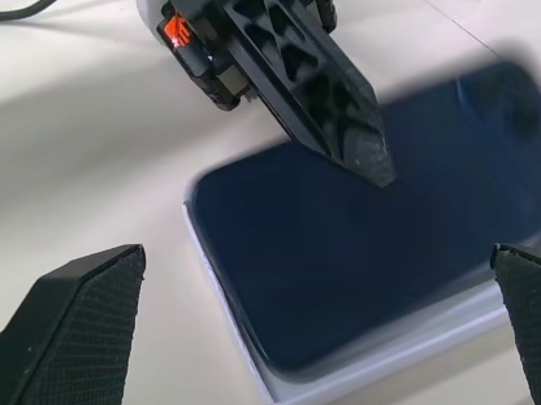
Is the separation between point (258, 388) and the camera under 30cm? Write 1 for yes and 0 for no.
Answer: 1
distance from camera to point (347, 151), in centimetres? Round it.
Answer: 17cm
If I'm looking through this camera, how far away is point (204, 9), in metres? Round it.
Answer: 0.18m
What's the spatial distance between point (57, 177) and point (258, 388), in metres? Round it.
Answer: 0.14m
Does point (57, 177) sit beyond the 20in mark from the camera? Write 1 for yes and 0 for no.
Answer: 0
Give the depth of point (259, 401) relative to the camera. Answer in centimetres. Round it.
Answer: 17cm
